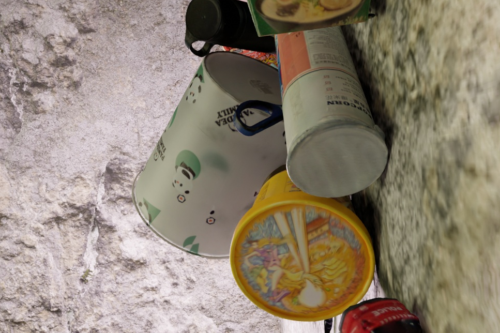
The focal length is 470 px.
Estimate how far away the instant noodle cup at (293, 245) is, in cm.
43.8
